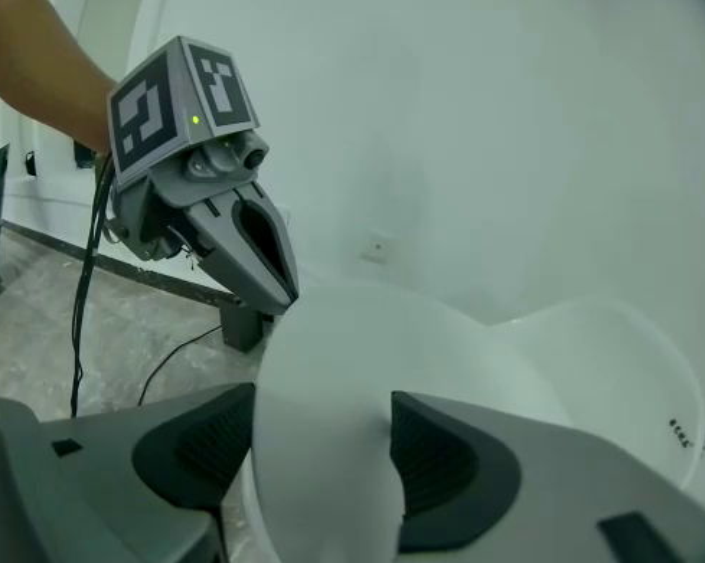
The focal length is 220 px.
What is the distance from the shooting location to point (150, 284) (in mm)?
725

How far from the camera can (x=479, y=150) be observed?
513mm

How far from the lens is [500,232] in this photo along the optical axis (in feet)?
2.091

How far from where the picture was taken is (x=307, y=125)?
0.481 metres

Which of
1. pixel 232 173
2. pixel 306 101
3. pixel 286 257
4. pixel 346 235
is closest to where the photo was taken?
pixel 232 173

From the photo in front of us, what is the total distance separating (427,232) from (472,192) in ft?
0.582

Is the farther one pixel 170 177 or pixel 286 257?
pixel 286 257

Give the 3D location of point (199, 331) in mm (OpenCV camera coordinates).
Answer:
(-577, 192, 699)

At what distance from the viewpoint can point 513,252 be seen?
0.674 m

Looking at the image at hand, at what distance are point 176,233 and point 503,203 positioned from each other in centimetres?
77.9

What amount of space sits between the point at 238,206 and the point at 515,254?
84.7 cm

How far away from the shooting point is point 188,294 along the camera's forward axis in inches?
29.56

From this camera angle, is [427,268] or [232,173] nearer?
[232,173]

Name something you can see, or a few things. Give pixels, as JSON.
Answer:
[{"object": "lid", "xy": [333, 408]}]

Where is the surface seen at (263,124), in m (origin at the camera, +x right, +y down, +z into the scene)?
(-0.226, -0.415, 0.470)

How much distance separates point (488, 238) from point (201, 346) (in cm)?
106.0

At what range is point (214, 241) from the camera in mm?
117

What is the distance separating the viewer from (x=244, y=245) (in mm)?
138
